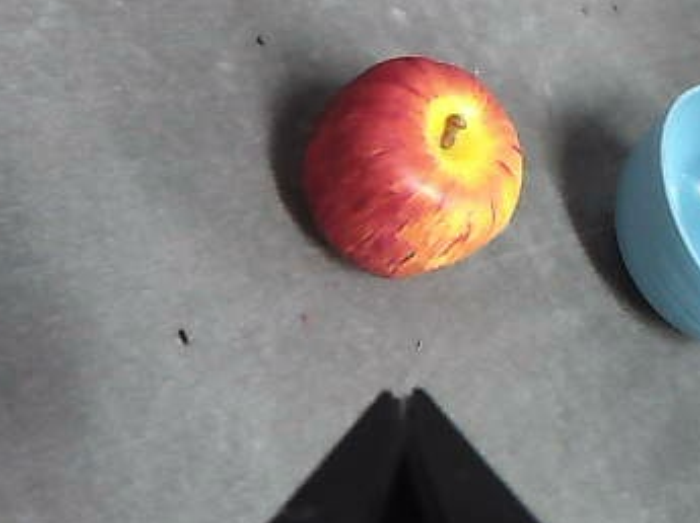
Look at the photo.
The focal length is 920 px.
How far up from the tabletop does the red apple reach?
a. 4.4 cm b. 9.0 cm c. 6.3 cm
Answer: c.
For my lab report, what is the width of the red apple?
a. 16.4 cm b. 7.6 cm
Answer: b.
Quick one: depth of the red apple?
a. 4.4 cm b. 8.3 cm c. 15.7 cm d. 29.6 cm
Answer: d.
